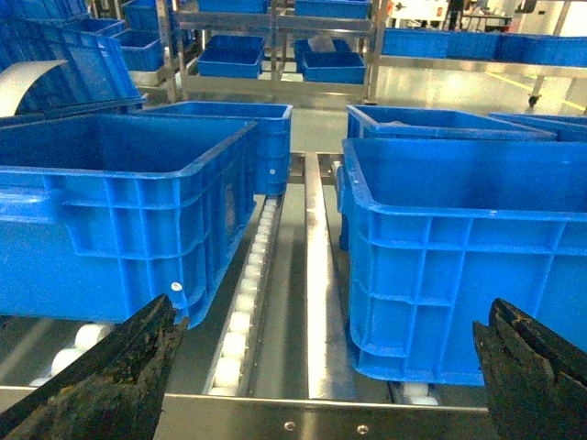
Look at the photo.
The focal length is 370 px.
The spot at (546, 288) — depth? I need it in cm. A rough figure will do. Just the number.
28
What's the distance from my viewpoint to the spot at (317, 302)? I need it in cm. A rough figure will do. Just the number.
41
The spot at (463, 292) is how far from the camera? I need it in cm. A rough figure will do. Just the number.
29
Tell me the distance between the camera and the spot at (377, 264). I need it in cm. A rough figure will do. Just the number.
28
